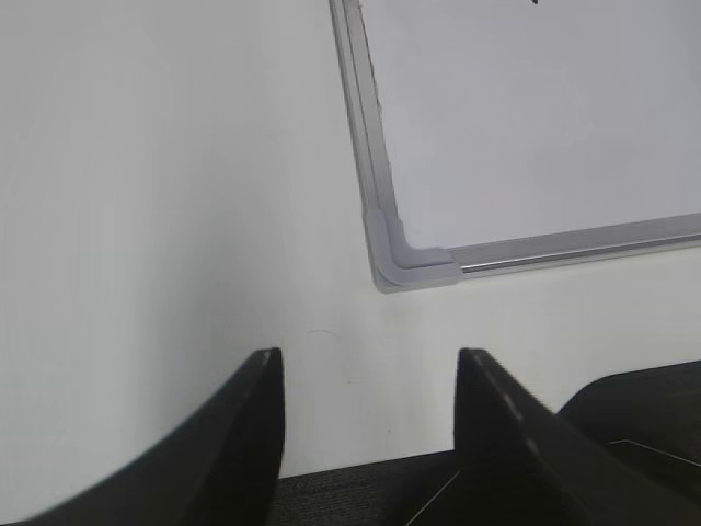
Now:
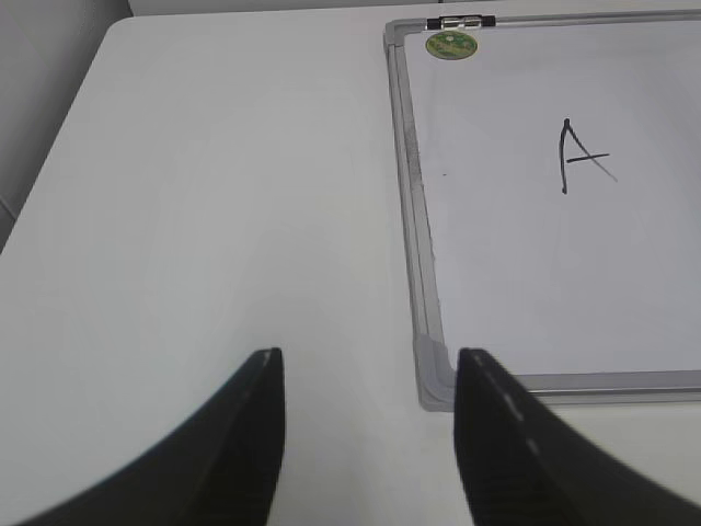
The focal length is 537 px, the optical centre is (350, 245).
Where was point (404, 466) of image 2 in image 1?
[362, 356]
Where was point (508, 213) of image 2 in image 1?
[467, 36]
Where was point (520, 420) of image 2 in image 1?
on the gripper
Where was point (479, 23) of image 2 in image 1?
out of view
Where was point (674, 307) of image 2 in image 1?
[653, 143]
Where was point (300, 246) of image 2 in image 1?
[214, 104]
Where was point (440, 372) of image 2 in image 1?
[395, 252]
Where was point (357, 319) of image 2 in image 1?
[295, 195]
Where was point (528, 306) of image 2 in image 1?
[491, 158]
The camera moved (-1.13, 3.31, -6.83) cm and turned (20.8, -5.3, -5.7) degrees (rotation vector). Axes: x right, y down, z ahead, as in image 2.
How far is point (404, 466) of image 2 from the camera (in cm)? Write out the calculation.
In image 1: (362, 356)
Lens distortion: small
With the camera's turn undone = (362, 356) rotated by (-20.8, 5.3, 5.7) degrees = (395, 592)
Parallax in y = 592 - 466 = 126 px
Pixels from centre = 592 - 245 = 347 px
Depth = (focal length × move down - pixels from centre × move ahead) / parallax = (537 × 3.31 - 347 × (-6.83)) / 126 = (1777.47 - (-2370.01)) / 126 = 4147.48 / 126 = 32.9 cm
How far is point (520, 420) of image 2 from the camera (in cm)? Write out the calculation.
In image 1: it moves with the camera, so can't triangulate
Depth by eye ≈ 8.8 cm
